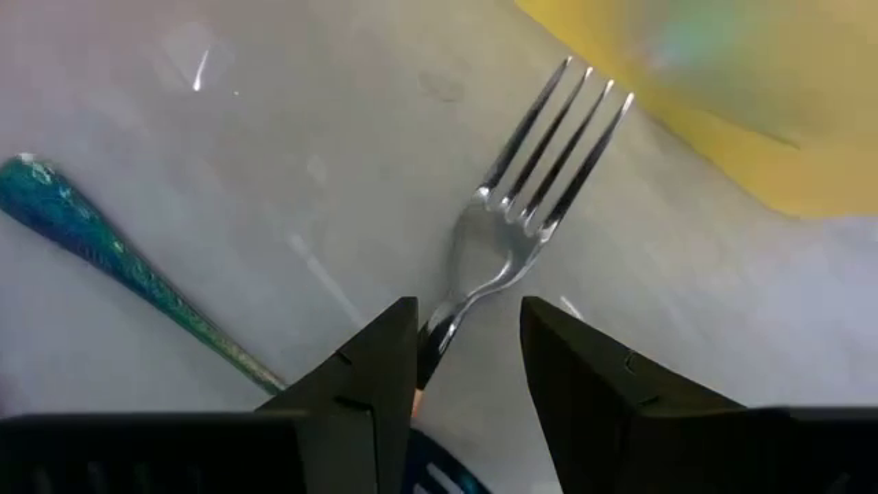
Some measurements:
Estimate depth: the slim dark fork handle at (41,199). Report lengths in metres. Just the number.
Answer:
0.124
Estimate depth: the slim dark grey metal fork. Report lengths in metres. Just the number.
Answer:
0.121
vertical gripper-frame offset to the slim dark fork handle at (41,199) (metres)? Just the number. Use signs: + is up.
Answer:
0.025
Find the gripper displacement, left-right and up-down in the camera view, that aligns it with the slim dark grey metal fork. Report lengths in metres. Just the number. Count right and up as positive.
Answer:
0.006, 0.015
